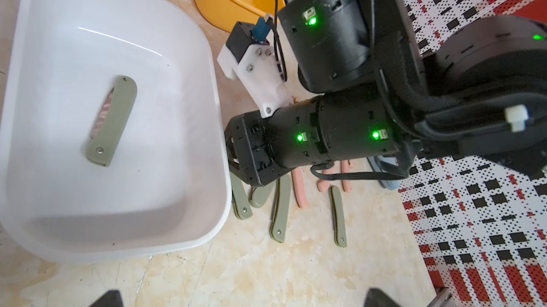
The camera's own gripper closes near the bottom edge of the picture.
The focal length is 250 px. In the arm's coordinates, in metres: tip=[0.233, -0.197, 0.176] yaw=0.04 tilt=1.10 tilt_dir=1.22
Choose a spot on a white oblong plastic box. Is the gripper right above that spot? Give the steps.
White oblong plastic box: pixel (79, 211)
Where the gripper would land: (125, 303)
Gap right in the picture ≈ -0.052 m
Gap up in the picture ≈ 0.066 m
Picture right, in the arm's axes = (cos(yaw), sin(yaw)) = (cos(0.04), sin(0.04)) = (0.999, 0.040)
Picture up, in the arm's axes = (-sin(yaw), cos(yaw)) = (-0.040, 0.999)
Move = gap right × picture right + gap up × picture up = -0.052 × (0.999, 0.040) + 0.066 × (-0.040, 0.999) = (-0.055, 0.064) m
Target = tip + move = (0.233, -0.197) + (-0.055, 0.064) = (0.178, -0.133) m
Distance to move = √((-0.055)² + 0.064²) = 0.084 m
Lined up (within 0.02 m)? 0.084 ≥ 0.02, so no
